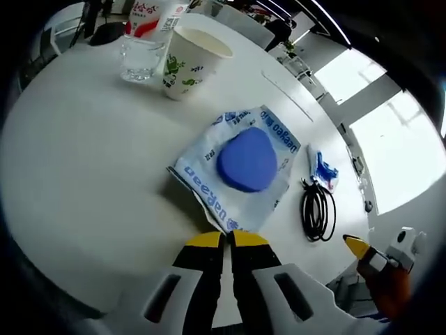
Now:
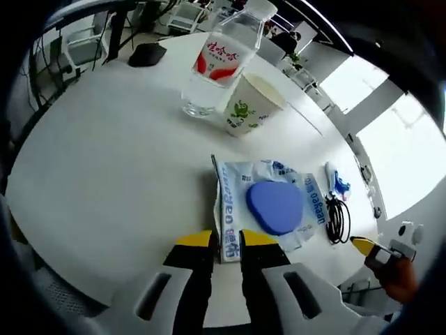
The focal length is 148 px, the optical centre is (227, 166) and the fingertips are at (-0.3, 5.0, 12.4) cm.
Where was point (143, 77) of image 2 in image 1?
[99, 53]
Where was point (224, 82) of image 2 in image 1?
[151, 38]
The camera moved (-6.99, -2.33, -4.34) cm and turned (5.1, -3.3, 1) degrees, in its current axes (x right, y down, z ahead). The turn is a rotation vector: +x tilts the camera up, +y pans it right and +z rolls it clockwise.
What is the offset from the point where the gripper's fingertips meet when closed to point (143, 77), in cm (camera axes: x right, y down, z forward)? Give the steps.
Match in image 1: (99, 53)
Lens distortion: too large to triangulate
Depth ≈ 17.9 cm
Right of the camera ≈ -13.8 cm
Down from the camera ≈ -14.6 cm
From the fingertips = (right, down, depth) - fingertips = (-13.8, -14.6, 17.9) - (-0.3, 5.0, 12.4) = (-13.5, -19.6, 5.5) cm
Between the fingers? no
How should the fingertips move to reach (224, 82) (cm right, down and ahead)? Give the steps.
Match in image 1: (151, 38)
Lens distortion: too large to triangulate
Depth ≈ 14.6 cm
Right of the camera ≈ -0.3 cm
Down from the camera ≈ -9.3 cm
From the fingertips = (right, down, depth) - fingertips = (-0.3, -9.3, 14.6) - (-0.3, 5.0, 12.4) = (0.0, -14.3, 2.2) cm
Between the fingers? no
